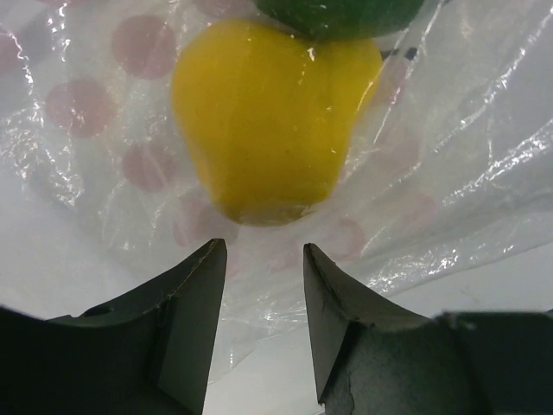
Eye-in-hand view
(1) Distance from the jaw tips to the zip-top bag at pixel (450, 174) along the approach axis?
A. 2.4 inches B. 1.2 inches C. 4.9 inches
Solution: A. 2.4 inches
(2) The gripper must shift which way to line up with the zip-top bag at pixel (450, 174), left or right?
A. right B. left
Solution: A. right
